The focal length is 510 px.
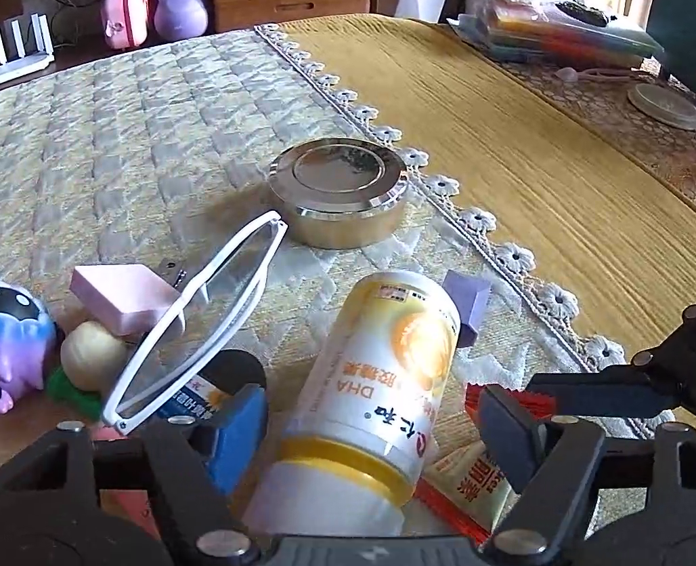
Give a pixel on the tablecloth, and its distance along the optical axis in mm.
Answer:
[108, 160], 319 mm

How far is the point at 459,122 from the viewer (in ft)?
1.187

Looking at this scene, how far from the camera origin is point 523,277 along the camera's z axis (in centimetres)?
24.2

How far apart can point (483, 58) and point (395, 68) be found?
102 mm

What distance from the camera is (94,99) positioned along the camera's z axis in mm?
394

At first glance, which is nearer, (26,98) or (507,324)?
(507,324)

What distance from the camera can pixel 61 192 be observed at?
294 millimetres

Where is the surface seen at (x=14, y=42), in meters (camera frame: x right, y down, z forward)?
(-1.153, -0.808, 1.312)

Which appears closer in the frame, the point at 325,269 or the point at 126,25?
the point at 325,269

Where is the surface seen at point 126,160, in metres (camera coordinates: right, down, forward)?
(-0.152, -0.083, 0.318)

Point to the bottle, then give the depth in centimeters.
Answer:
(372, 398), 14.4 centimeters

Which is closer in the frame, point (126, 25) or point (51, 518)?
point (51, 518)

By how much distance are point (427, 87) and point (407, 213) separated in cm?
18.5

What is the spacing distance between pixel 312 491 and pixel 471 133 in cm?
29.6

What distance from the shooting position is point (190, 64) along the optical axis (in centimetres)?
44.4

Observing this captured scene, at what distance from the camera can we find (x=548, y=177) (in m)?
0.313

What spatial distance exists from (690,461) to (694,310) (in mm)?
100

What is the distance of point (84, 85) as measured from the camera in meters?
0.420

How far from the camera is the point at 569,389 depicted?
16.0 cm
